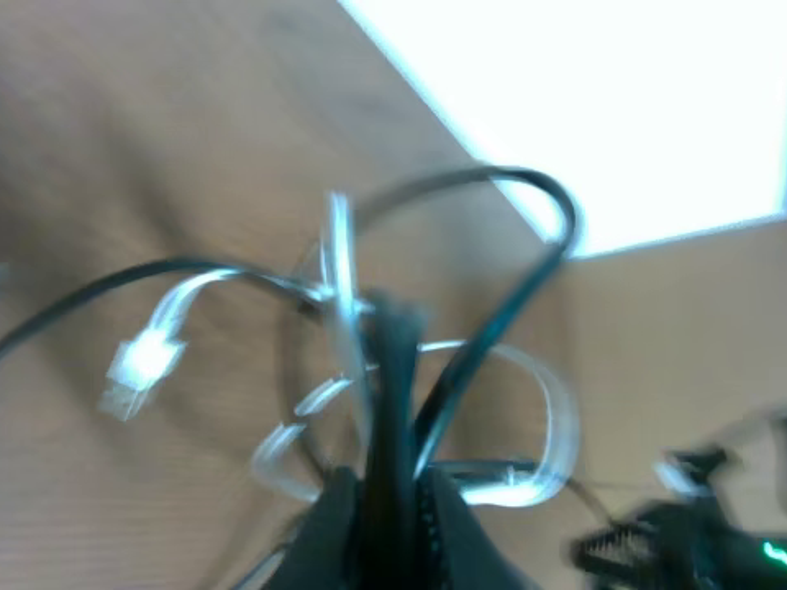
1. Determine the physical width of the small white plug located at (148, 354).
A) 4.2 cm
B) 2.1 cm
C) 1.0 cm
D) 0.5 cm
B
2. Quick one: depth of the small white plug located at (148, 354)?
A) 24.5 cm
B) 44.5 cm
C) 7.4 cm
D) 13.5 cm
A
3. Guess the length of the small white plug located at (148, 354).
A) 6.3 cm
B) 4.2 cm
B
